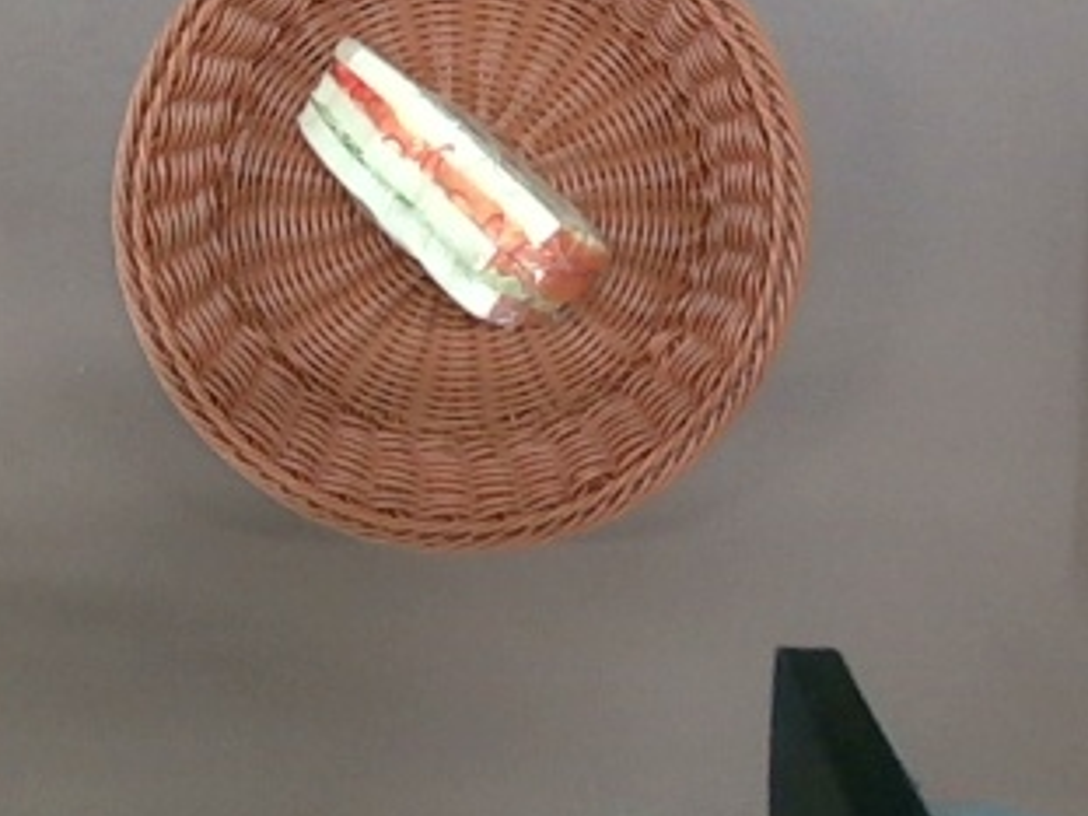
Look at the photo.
Prompt: Looking at this photo, is the sandwich or the basket farther from where the picture was taken?
Response: the basket

Prompt: is the sandwich over 1 inch wide
Reply YES or NO.
Response: YES

Prompt: Checking: how far is the sandwich at [449, 190] from the basket at [236, 320]? (in inches) No need to be exact.
Response: approx. 6 inches

